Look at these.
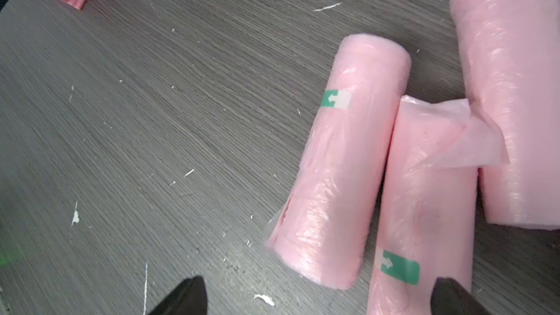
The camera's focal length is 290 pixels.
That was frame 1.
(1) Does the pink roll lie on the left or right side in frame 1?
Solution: right
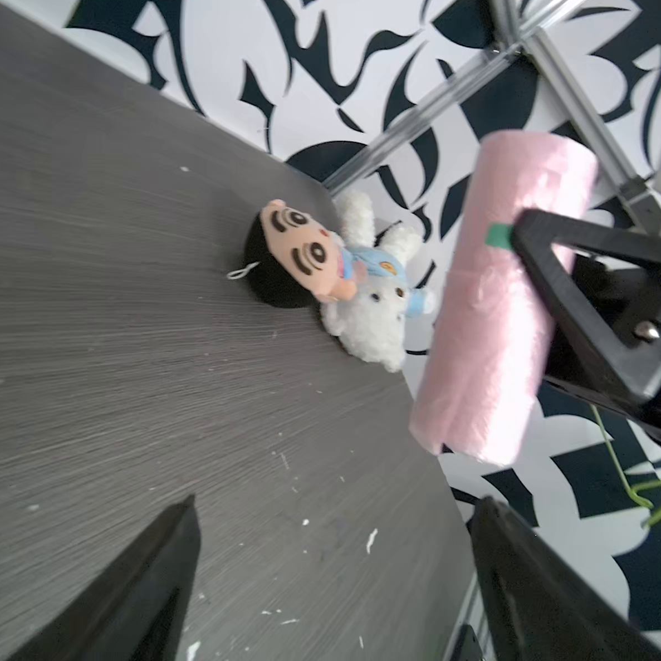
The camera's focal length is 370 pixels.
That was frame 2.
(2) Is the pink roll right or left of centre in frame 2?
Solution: right
